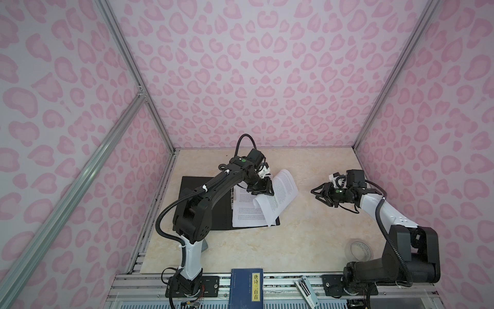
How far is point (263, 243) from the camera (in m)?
0.86
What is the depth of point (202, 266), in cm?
80.2
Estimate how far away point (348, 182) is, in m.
0.75
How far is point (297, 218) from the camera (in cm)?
93.1
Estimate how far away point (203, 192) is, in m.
0.53
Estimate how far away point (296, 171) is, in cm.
112.0
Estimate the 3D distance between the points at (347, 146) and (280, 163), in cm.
48.6
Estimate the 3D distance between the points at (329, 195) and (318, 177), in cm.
32.4
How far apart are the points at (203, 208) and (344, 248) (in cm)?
68.1
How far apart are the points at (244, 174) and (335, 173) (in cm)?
45.4
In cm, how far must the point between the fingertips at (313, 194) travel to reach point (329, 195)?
10.6
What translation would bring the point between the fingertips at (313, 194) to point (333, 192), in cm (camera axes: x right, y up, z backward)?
5.3, 2.0, 9.8
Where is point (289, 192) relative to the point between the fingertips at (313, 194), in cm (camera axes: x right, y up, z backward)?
-9.7, -0.2, -7.1
